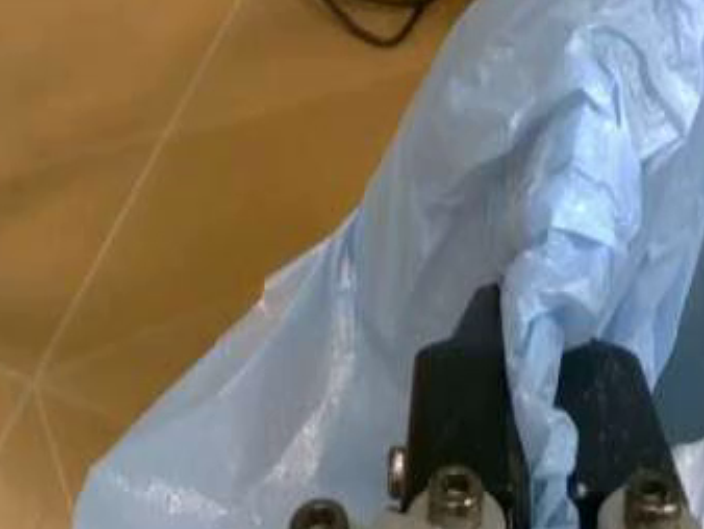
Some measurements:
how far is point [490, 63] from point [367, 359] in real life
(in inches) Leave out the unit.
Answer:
2.5
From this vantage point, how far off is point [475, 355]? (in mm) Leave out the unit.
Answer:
111
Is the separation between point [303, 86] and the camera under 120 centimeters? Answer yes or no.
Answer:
Yes
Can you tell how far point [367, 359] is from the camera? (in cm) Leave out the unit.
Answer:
15.5
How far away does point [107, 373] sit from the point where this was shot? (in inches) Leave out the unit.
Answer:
18.7
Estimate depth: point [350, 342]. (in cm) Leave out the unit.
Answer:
15.8
